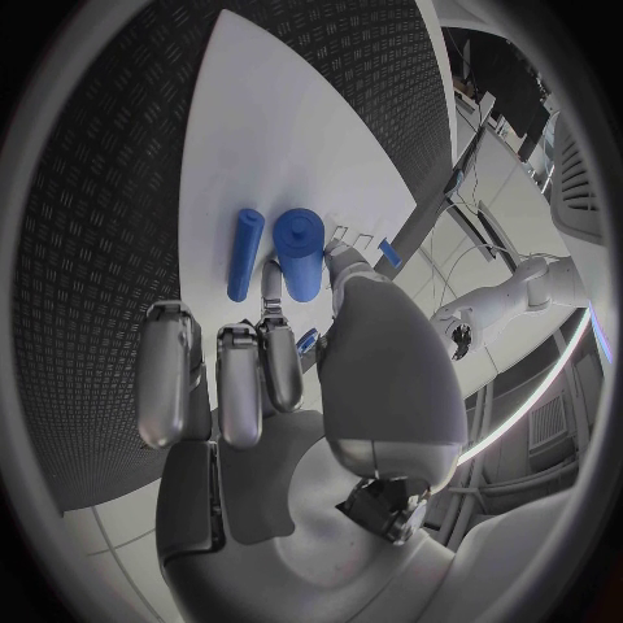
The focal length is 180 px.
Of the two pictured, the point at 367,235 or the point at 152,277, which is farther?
the point at 367,235

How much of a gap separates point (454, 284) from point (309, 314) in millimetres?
1461

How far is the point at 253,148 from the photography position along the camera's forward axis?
0.212 ft

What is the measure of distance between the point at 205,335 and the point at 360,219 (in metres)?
0.180

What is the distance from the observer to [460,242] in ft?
3.303

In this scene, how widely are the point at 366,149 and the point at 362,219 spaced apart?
0.250 feet

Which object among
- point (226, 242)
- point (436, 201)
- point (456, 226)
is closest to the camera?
point (226, 242)

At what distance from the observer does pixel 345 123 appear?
8.4 cm

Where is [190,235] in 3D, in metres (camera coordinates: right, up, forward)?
(-0.057, 0.029, 0.071)

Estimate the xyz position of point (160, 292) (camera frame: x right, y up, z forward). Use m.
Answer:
(-0.086, 0.008, 0.081)

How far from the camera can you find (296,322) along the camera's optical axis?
275 mm

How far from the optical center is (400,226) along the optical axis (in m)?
0.307

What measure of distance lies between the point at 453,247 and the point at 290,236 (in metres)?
1.536

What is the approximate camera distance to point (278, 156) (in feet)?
0.247

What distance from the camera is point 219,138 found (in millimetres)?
52

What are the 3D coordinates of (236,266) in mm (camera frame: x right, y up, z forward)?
(-40, 20, 93)

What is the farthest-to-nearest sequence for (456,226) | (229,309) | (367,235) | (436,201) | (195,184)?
(456,226)
(436,201)
(367,235)
(229,309)
(195,184)

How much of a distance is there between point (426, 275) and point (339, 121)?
1.542 m

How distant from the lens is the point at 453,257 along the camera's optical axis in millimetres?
1067

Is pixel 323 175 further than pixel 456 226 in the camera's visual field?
No

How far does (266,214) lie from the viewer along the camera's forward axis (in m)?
0.097

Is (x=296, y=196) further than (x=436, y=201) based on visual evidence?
No

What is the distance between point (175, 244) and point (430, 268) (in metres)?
1.585
